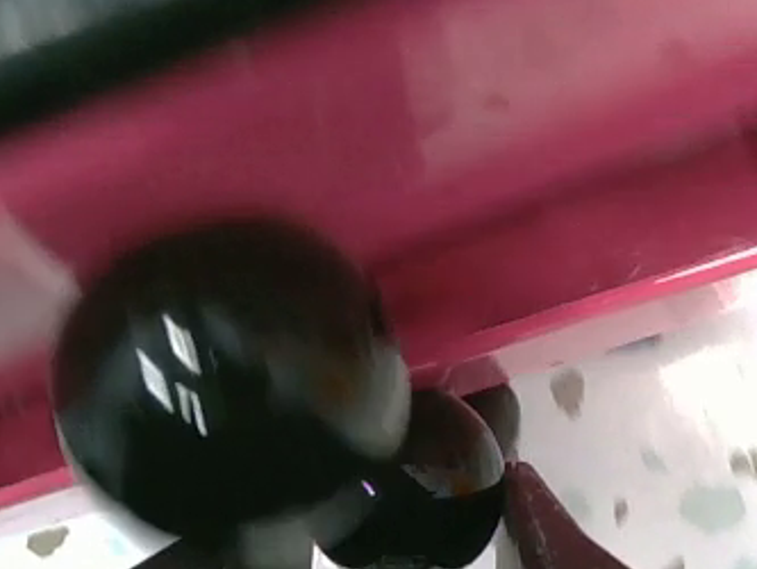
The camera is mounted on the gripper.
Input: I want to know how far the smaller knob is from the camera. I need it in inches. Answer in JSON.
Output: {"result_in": 4.9}
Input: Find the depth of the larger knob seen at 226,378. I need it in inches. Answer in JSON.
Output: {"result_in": 2.7}
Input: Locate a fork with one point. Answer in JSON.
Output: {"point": null}
